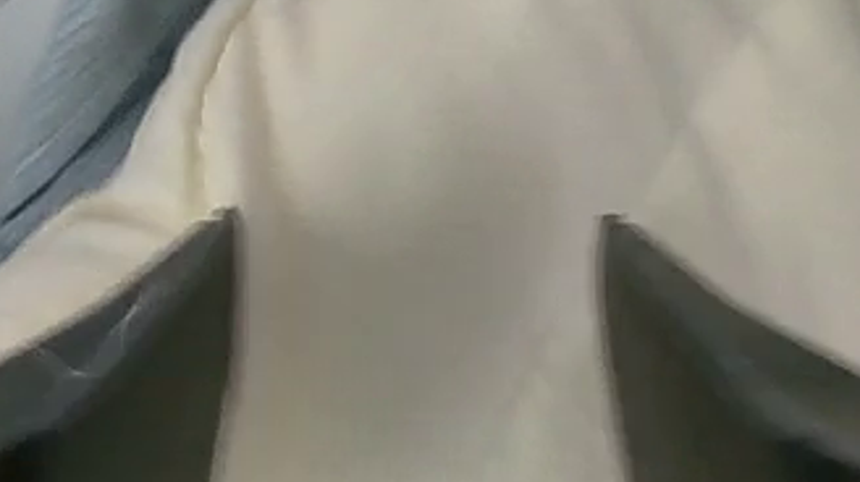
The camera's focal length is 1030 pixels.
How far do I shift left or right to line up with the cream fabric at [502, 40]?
Right by 0.016 m.
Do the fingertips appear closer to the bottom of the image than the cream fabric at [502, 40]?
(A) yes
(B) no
A
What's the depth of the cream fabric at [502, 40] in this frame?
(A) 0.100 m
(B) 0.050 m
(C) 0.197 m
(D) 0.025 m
C
